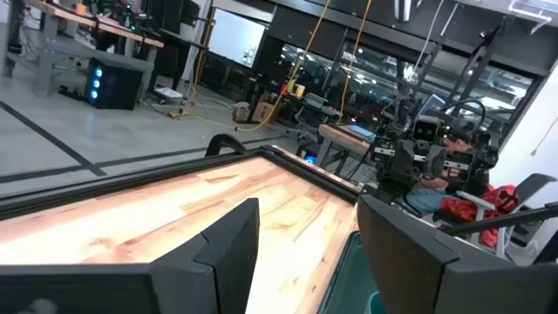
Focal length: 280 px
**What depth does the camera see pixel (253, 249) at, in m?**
It's roughly 0.090 metres from the lens.

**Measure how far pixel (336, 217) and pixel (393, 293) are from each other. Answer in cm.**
Roughly 57.9 centimetres in a straight line.

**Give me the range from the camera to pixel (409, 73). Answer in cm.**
401.2 centimetres.

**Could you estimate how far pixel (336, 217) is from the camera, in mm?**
642 millimetres from the camera.

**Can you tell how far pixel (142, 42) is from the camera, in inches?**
Estimated at 130.8 inches.

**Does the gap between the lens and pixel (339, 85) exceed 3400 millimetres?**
Yes

